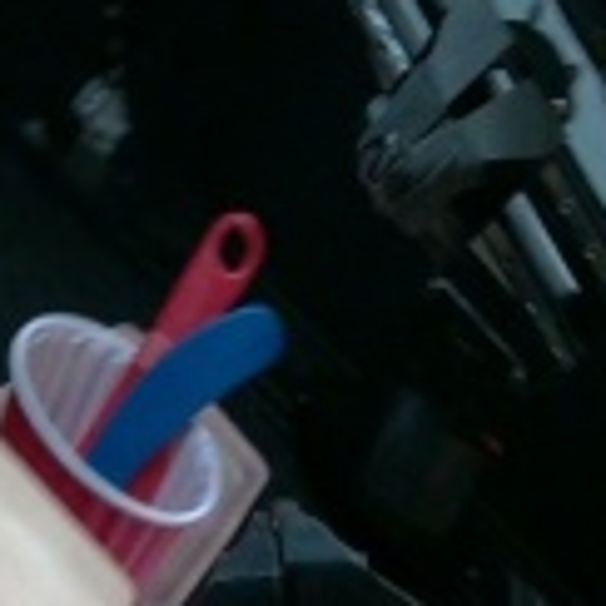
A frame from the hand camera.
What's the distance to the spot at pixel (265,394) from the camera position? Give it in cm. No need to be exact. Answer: Estimated at 64 centimeters.
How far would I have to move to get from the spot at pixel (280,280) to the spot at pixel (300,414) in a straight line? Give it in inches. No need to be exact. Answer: It comes to 7 inches.
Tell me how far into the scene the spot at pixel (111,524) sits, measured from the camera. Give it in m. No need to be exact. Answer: 0.27 meters or so.
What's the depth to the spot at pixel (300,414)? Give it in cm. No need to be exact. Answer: 63 centimeters, roughly.
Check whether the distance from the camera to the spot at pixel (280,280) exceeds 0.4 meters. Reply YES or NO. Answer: YES
